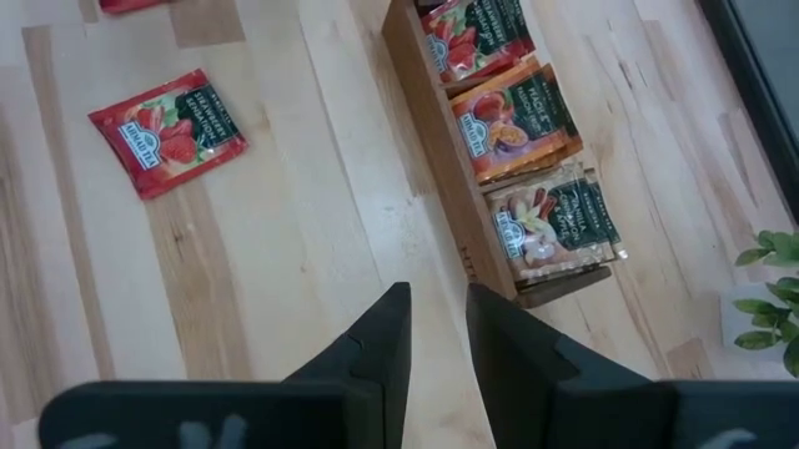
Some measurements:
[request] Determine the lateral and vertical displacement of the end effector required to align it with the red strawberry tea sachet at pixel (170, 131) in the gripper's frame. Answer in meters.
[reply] 0.163m left and 0.021m up.
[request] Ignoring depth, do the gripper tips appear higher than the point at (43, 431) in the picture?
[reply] Yes.
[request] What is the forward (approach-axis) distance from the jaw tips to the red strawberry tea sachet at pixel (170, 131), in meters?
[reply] 0.174m.
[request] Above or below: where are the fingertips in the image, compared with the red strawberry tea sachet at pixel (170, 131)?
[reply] Below.
